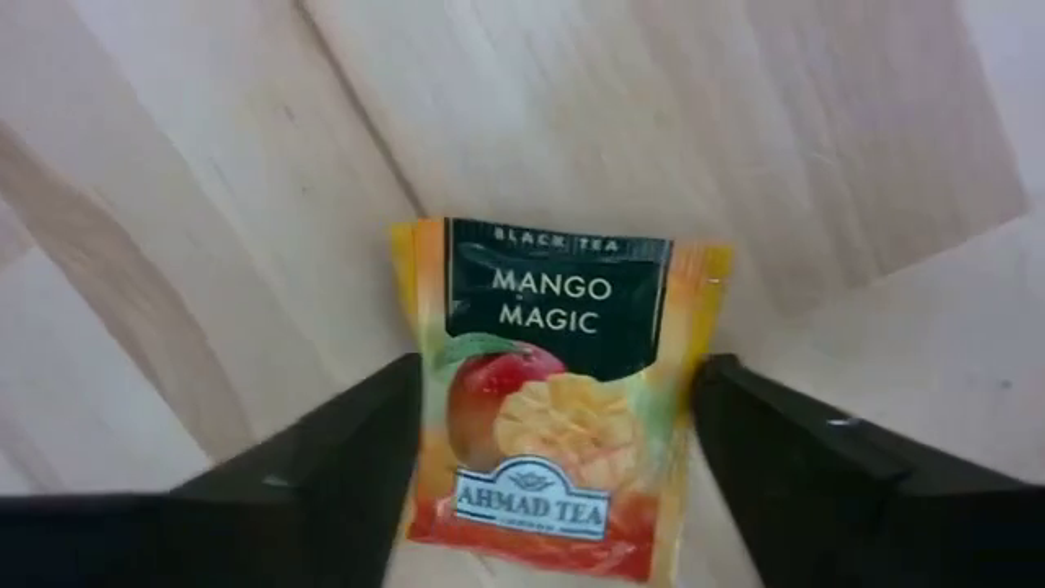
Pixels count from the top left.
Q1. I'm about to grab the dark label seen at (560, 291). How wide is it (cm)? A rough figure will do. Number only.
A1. 2

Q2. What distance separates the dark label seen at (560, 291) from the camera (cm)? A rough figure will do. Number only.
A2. 8

